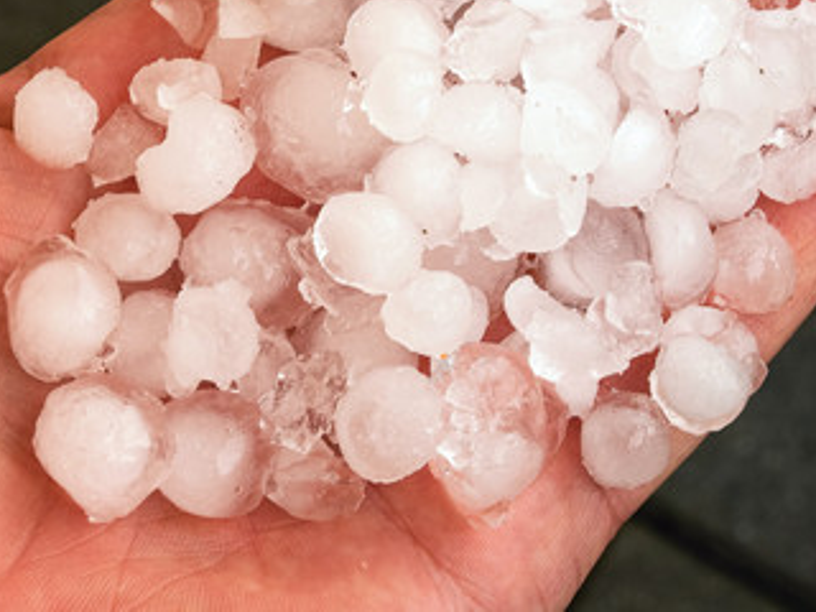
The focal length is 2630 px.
(1) How broad is the round white hailstone @ (490, 427) in cm?
Solution: 1.2
(2) What does the round white hailstone @ (490, 427) measure lengthwise in cm?
Solution: 1.8
(3) From this vantage point, how far off is the pile of hailstones @ (450, 164) in cm?
Solution: 29.4
(4) Estimate how far the round white hailstone @ (490, 427) lies from the pile of hailstones @ (450, 164) in the physical scene. Measure in cm.
Solution: 3.0
